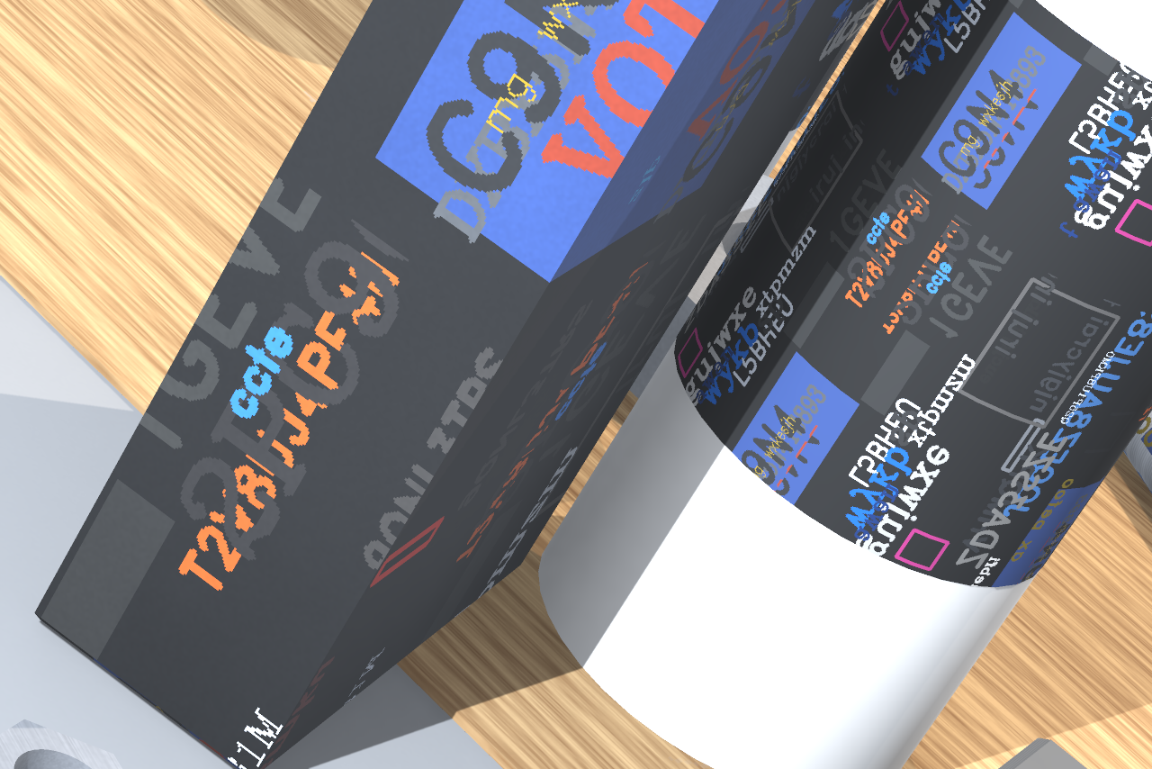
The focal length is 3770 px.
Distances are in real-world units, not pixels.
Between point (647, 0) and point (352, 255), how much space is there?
1.90 inches

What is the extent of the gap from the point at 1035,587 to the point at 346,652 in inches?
7.36

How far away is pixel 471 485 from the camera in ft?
1.515

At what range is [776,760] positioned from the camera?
515 millimetres

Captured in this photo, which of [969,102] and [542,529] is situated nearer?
[969,102]

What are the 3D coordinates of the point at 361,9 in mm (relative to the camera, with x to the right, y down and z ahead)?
(-38, -67, 671)

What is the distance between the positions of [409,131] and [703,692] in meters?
0.116

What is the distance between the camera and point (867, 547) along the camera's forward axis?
1.637ft

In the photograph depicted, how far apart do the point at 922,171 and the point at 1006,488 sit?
0.045 m

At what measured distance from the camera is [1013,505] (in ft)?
1.638

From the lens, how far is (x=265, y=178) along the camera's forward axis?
59.6 cm

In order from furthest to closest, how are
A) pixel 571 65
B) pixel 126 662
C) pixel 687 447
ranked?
pixel 687 447 → pixel 126 662 → pixel 571 65

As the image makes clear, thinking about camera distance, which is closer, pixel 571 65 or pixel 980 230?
pixel 571 65

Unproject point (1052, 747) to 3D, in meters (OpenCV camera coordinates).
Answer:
(0.068, 0.052, 0.539)

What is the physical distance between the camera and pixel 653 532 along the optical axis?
51.2 cm

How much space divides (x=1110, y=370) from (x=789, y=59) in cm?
6.1

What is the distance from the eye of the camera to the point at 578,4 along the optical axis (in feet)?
1.362

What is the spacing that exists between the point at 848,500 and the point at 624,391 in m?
0.039

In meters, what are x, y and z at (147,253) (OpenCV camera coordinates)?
(-0.063, -0.019, 0.556)

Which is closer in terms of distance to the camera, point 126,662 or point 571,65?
point 571,65

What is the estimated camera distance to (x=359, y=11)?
67.0 centimetres

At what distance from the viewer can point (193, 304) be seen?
550mm

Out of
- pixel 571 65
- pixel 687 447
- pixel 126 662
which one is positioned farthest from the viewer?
pixel 687 447
